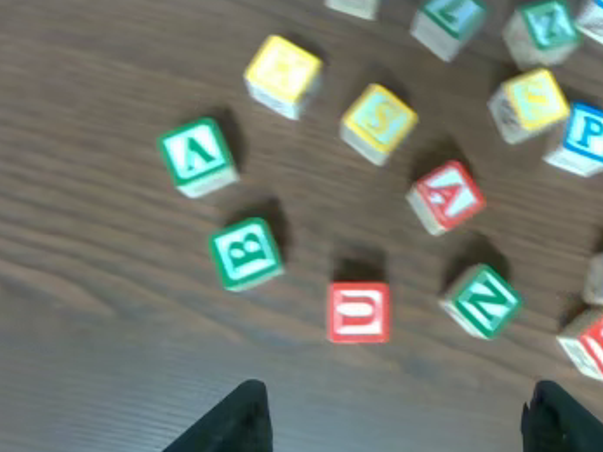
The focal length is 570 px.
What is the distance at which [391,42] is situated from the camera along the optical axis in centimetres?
34.5

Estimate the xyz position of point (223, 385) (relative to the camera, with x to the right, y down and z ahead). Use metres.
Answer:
(-0.041, 0.087, 0.320)

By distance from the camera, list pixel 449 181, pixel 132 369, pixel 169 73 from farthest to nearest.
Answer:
pixel 169 73 > pixel 132 369 > pixel 449 181

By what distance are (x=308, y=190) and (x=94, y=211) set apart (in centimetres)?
11.9

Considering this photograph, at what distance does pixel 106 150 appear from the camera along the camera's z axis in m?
0.341

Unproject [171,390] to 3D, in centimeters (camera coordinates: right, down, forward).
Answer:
(-6.9, 8.8, 32.1)

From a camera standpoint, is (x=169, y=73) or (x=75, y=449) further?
(x=169, y=73)

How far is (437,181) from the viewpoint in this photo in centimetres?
30.2

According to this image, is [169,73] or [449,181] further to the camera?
[169,73]

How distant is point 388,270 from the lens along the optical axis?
0.326 meters

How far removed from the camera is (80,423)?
320mm

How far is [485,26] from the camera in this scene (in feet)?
1.133

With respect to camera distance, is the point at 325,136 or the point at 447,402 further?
the point at 325,136

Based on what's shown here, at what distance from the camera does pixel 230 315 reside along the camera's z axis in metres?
0.325

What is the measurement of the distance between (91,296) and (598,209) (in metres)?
0.300

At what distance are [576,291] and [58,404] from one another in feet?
0.972

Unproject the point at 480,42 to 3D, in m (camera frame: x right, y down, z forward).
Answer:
(0.113, -0.117, 0.344)

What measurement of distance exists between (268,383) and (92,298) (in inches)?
4.17

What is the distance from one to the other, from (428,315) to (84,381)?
0.622 feet

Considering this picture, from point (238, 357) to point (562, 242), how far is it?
0.661ft

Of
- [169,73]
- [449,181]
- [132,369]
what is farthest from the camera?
[169,73]

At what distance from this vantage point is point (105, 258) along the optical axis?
332 mm

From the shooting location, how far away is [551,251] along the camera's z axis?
12.77 inches
